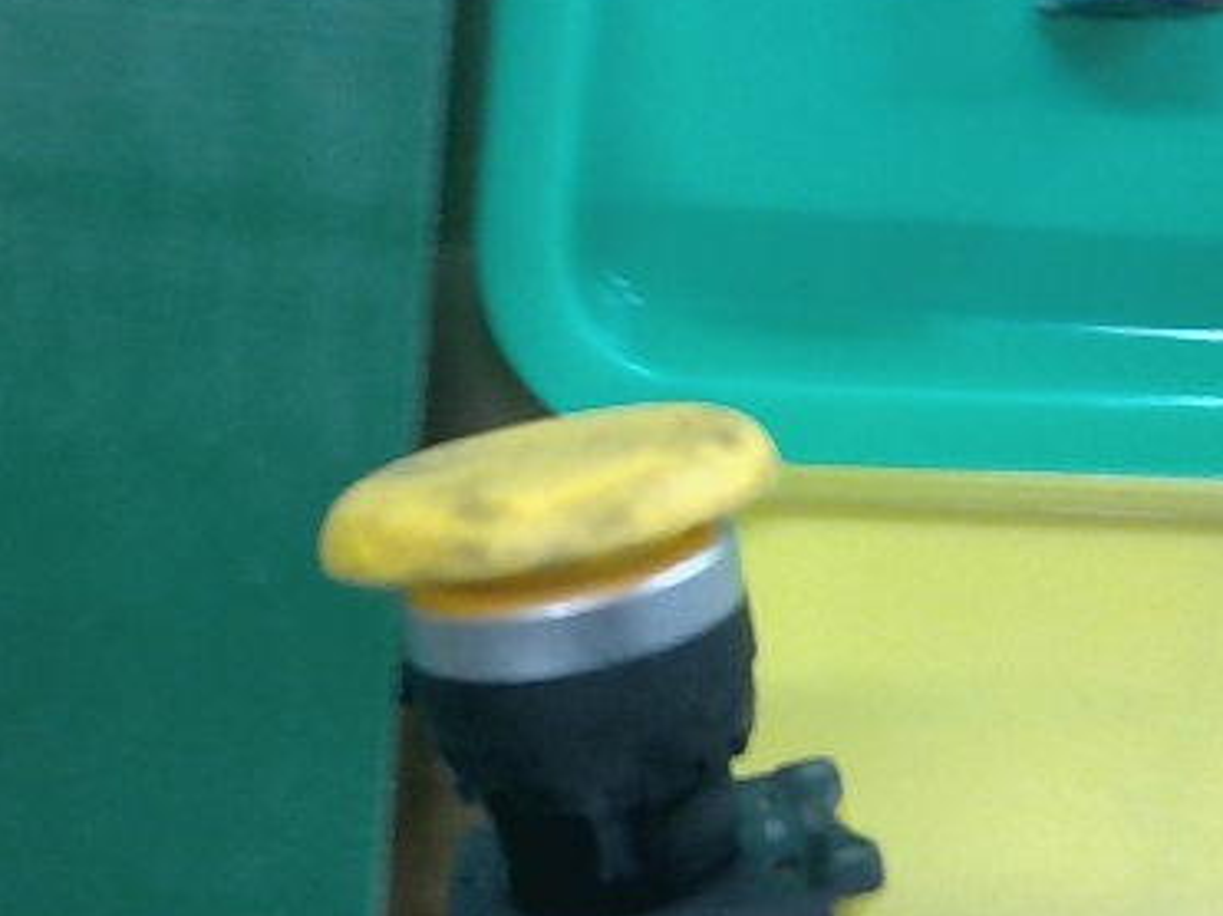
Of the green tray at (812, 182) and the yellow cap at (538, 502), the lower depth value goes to the yellow cap.
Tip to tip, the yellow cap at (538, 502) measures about 4.1 centimetres.
